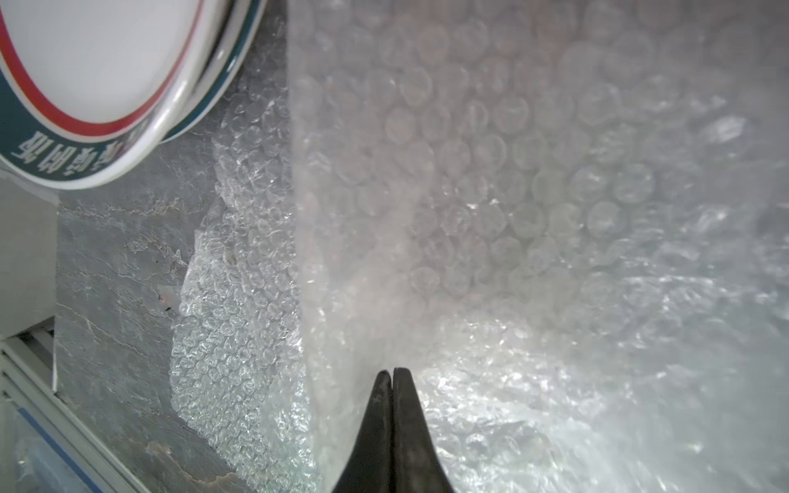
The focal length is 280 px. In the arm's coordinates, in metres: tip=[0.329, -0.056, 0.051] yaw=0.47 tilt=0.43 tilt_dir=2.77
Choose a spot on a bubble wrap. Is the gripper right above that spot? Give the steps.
Bubble wrap: at (540, 170)
Where the gripper would land: (415, 342)
Offset right in the image: about 0.047 m
Offset up in the image: about 0.072 m
Image right, in the arm's axes = (cos(yaw), sin(yaw)) = (cos(0.47), sin(0.47)) = (0.892, 0.453)
Image up, in the arm's axes = (-sin(yaw), cos(yaw)) = (-0.453, 0.892)
Move = offset right * image right + offset up * image up = 0.047 * (0.892, 0.453) + 0.072 * (-0.453, 0.892) = (0.009, 0.086) m
Target = tip + move = (0.329, -0.056) + (0.009, 0.086) = (0.338, 0.030) m
Length of the move = sqrt(0.009^2 + 0.086^2) = 0.086 m
Lined up (within 0.02 m)? 0.086 >= 0.02, so no
